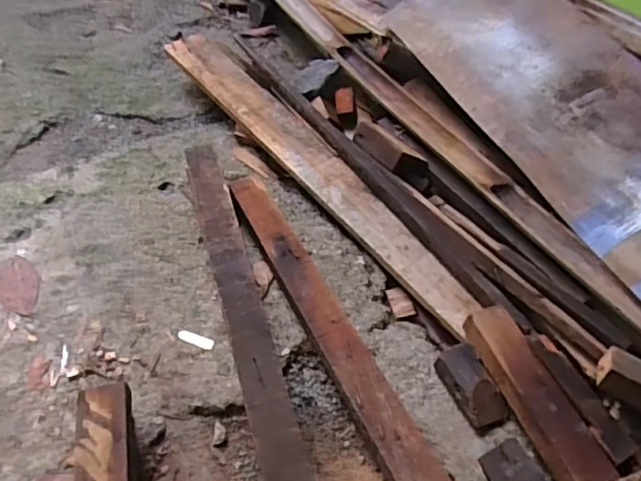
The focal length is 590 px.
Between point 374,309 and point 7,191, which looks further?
point 7,191

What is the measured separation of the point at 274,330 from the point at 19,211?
56.4 cm

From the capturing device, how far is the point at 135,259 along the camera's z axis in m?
1.044

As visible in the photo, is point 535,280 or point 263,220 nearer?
point 535,280

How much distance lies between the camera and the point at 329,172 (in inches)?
43.43

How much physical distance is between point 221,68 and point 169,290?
1.766ft

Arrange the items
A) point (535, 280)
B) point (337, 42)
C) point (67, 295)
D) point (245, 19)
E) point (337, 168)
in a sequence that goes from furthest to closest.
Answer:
point (245, 19)
point (337, 42)
point (337, 168)
point (67, 295)
point (535, 280)

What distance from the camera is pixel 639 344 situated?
2.790 feet

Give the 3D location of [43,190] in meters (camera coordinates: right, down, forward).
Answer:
(-0.538, -0.097, 1.167)

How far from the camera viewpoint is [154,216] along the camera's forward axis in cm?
110.6

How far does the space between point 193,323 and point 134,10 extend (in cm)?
102.2

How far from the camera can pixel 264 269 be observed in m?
1.012

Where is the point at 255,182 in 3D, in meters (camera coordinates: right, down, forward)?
(-0.119, -0.106, 1.085)

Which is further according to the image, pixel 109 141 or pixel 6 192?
pixel 109 141

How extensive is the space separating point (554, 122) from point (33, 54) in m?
1.237

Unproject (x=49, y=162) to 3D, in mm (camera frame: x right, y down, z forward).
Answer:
(-564, -162, 1248)

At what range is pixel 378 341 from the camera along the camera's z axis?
3.044 feet

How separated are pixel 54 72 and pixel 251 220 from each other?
741 mm

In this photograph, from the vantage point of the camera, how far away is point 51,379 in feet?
2.964

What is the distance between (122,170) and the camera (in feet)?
3.923

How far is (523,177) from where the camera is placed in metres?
1.008

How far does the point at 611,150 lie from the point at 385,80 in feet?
1.576

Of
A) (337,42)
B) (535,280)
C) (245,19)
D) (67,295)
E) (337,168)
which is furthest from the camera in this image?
(245,19)
